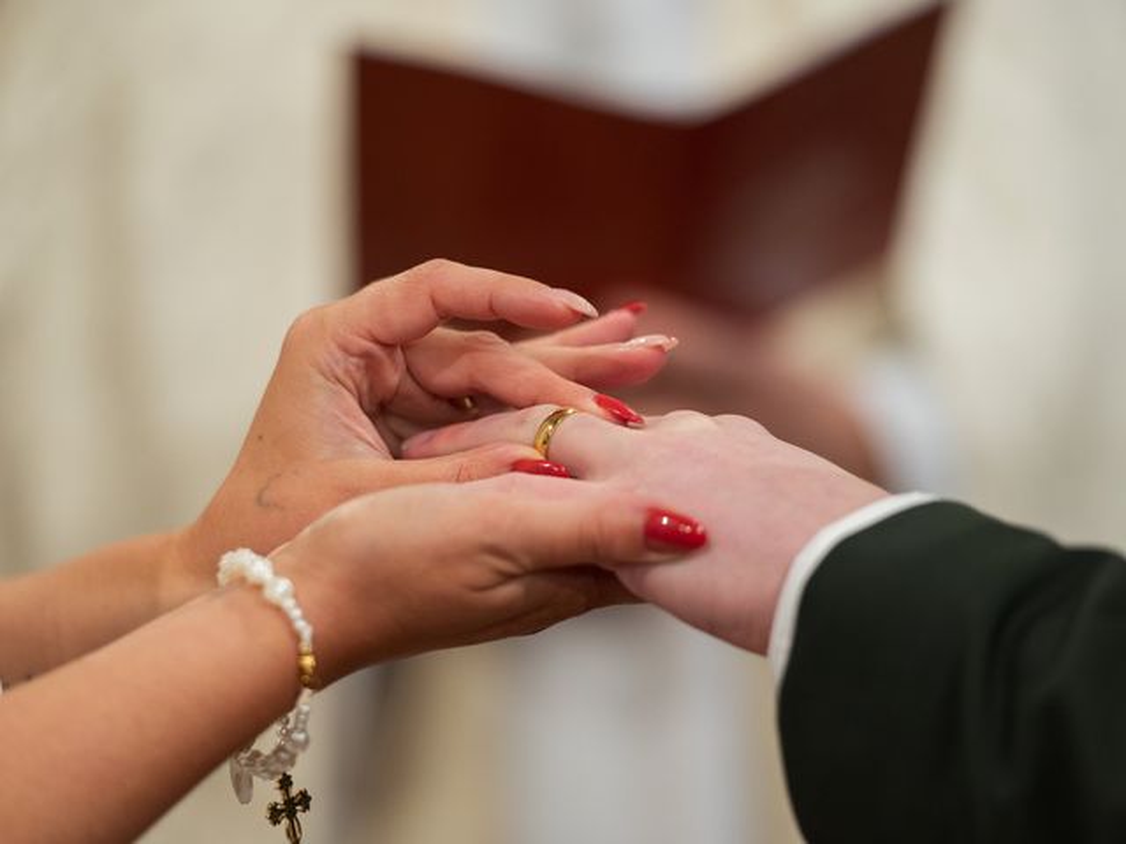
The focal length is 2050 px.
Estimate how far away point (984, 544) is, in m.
0.683
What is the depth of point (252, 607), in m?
0.718
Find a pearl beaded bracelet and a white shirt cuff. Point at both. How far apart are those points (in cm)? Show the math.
Pearl beaded bracelet: pixel (305, 672), depth ≈ 71.4 cm
White shirt cuff: pixel (815, 561), depth ≈ 69.8 cm
Difference in the image plane ≈ 18.0 cm
Depth difference = 71.4 - 69.8 = 1.6 cm
Distance = √(difference in the image plane² + depth difference²) = √(18.0² + 1.6²) = 18.1 cm
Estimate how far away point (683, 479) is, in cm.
75.0
